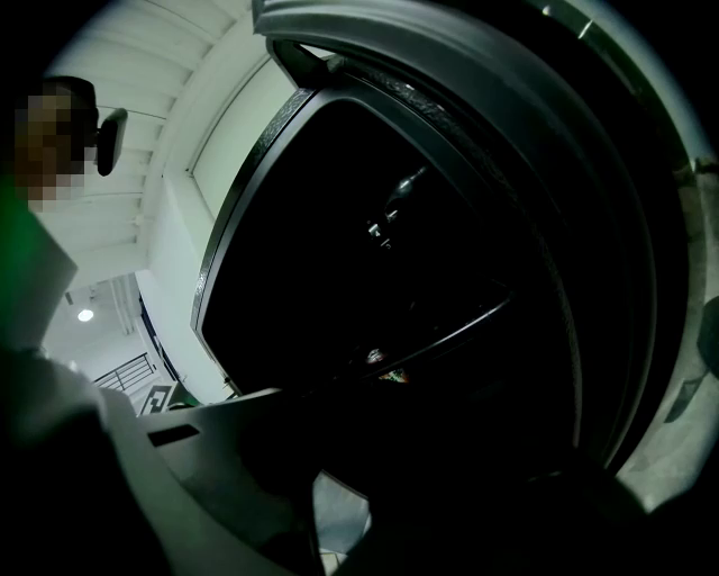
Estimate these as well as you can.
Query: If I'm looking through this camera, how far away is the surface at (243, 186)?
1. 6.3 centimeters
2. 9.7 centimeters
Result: 2.
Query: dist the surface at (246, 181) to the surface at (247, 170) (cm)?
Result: 0.8 centimeters
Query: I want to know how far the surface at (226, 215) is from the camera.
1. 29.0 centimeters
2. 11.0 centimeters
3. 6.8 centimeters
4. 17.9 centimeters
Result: 2.
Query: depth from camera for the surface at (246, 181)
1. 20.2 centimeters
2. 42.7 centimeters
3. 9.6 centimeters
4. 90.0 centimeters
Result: 3.
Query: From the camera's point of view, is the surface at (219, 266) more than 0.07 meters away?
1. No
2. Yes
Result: 2.
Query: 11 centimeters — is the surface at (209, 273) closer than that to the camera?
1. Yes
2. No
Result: 2.
